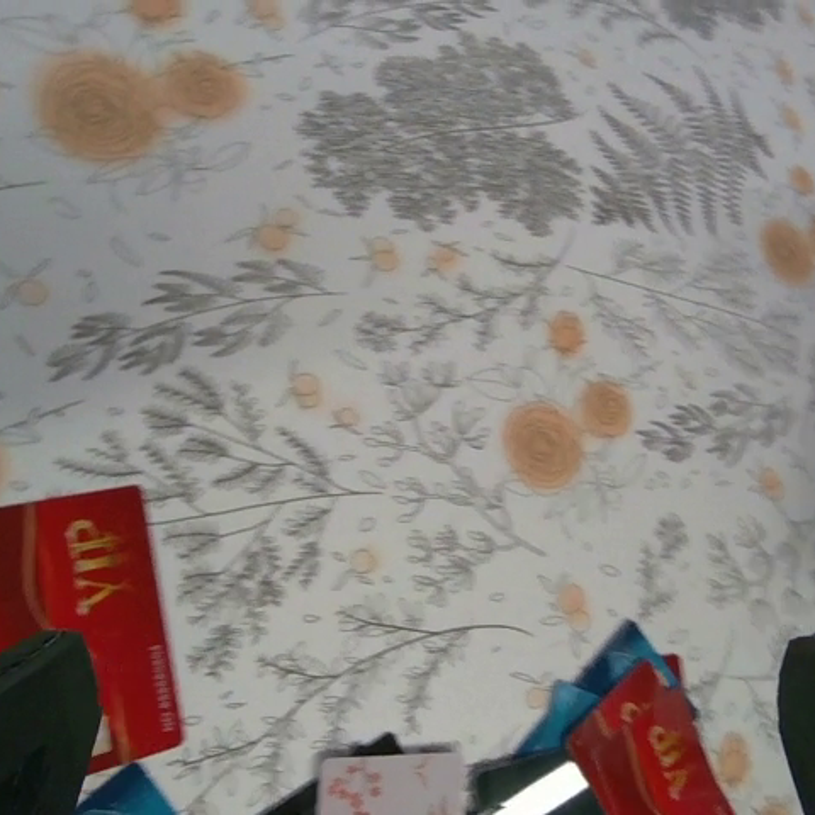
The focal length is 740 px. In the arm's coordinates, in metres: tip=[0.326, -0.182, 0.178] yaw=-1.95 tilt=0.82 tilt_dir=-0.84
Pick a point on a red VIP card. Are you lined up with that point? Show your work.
Red VIP card: at (60, 552)
Where the gripper would land, going straight down: (224, 639)
Offset right in the picture ≈ -0.053 m
Offset up in the picture ≈ 0.027 m
Picture right, in the arm's axes = (cos(yaw), sin(yaw)) = (cos(-1.95), sin(-1.95)) = (-0.370, -0.929)
Picture up, in the arm's axes = (-sin(yaw), cos(yaw)) = (0.929, -0.370)
Move = offset right × picture right + offset up × picture up = -0.053 × (-0.370, -0.929) + 0.027 × (0.929, -0.370) = (0.045, 0.039) m
Target = tip + move = (0.326, -0.182) + (0.045, 0.039) = (0.371, -0.143) m
Length of the move = √(0.045² + 0.039²) = 0.060 m
Lined up (within 0.02 m)? 0.060 ≥ 0.02, so no
